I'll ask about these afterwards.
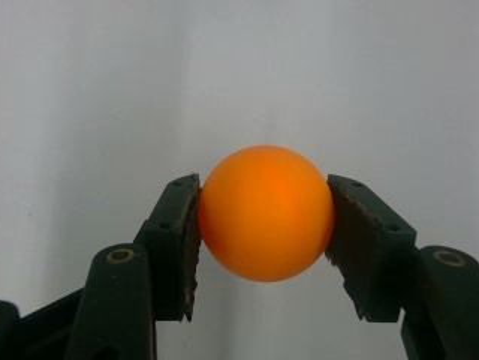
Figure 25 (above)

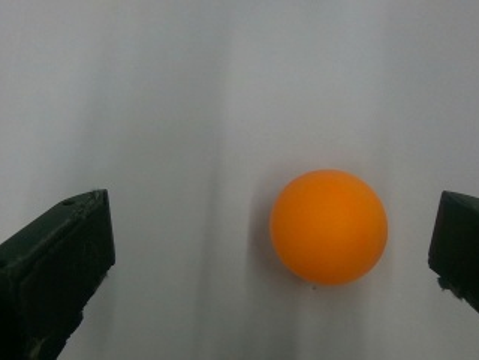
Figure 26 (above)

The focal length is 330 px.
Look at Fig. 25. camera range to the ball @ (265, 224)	2.9 in
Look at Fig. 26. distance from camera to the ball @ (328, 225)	4.1 in
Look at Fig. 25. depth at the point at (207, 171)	6.9 in
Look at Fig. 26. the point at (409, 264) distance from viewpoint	5.3 in
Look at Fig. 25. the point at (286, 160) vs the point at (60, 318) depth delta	0.9 in
